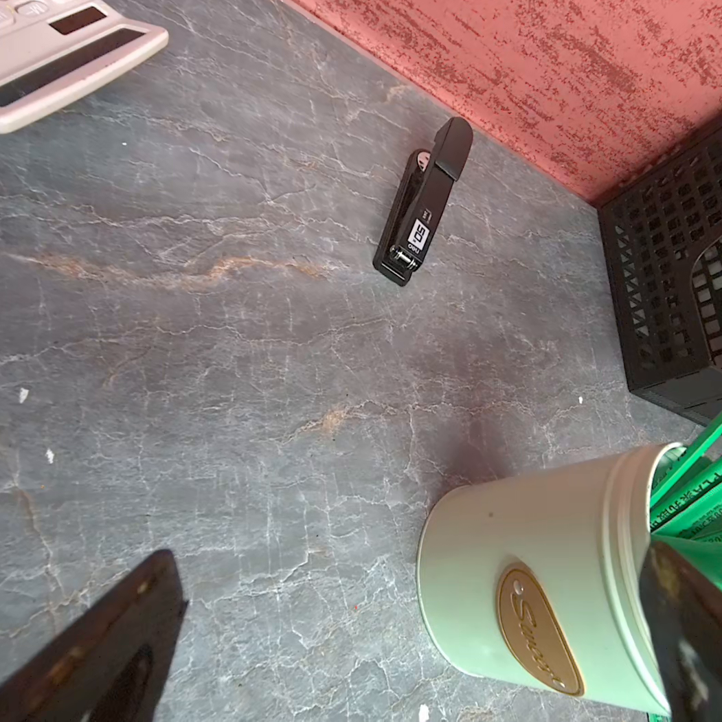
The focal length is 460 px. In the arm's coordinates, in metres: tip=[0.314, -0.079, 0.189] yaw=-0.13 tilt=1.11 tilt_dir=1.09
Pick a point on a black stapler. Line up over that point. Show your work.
Black stapler: pixel (435, 165)
Where the gripper would land: (194, 586)
Gap right in the picture: about 0.113 m
Gap up in the picture: about 0.281 m
Picture right, in the arm's axes = (cos(yaw), sin(yaw)) = (cos(-0.13), sin(-0.13)) = (0.992, -0.130)
Picture up, in the arm's axes = (-sin(yaw), cos(yaw)) = (0.130, 0.992)
Move = gap right * picture right + gap up * picture up = 0.113 * (0.992, -0.130) + 0.281 * (0.130, 0.992) = (0.149, 0.264) m
Goal = tip + move = (0.314, -0.079) + (0.149, 0.264) = (0.463, 0.185) m
Distance to move = sqrt(0.149^2 + 0.264^2) = 0.303 m
Lined up already (within 0.02 m)? 0.303 >= 0.02, so no
